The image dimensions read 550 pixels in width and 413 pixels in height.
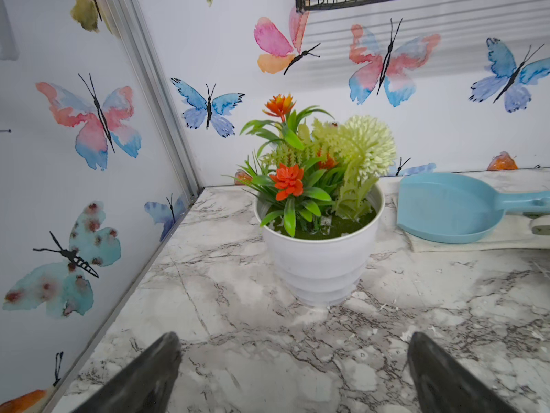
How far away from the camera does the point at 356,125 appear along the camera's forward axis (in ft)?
0.68

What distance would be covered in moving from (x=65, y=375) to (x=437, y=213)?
1.771 feet

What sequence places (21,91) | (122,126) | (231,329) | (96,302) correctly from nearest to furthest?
(231,329) < (21,91) < (96,302) < (122,126)

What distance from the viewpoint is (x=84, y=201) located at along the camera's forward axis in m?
0.35

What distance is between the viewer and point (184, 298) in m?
0.30

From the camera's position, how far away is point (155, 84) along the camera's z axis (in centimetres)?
44.9

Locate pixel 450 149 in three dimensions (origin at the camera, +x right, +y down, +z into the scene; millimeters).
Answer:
(347, -105, 437)

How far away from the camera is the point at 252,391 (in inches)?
8.28

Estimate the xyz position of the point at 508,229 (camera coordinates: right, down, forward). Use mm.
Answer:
(325, 30, 300)

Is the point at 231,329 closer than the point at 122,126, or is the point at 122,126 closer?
the point at 231,329

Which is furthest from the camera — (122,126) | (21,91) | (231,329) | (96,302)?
(122,126)

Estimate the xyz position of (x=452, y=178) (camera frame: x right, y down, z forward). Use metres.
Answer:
(0.298, -0.043, 0.369)

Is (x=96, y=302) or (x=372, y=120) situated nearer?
(x=372, y=120)

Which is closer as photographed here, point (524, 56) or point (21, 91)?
point (21, 91)

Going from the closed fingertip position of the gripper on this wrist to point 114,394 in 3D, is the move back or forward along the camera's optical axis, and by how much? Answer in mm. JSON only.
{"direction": "back", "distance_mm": 30}

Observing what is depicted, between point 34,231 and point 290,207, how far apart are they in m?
0.32

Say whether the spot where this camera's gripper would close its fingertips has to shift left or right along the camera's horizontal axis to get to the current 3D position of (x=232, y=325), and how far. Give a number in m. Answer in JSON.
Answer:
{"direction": "left", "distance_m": 0.053}

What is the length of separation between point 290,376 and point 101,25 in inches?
20.73

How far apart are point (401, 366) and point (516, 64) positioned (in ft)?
1.71

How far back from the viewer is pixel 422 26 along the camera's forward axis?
1.163ft

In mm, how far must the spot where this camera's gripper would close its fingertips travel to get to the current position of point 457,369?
57

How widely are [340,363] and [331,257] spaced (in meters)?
0.10

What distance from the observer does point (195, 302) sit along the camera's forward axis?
0.29 metres

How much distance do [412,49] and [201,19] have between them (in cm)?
35.0

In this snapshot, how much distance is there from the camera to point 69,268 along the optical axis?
1.063ft

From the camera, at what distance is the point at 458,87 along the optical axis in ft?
1.27

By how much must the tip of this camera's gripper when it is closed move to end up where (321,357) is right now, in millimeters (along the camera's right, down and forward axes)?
(40, 87, 128)
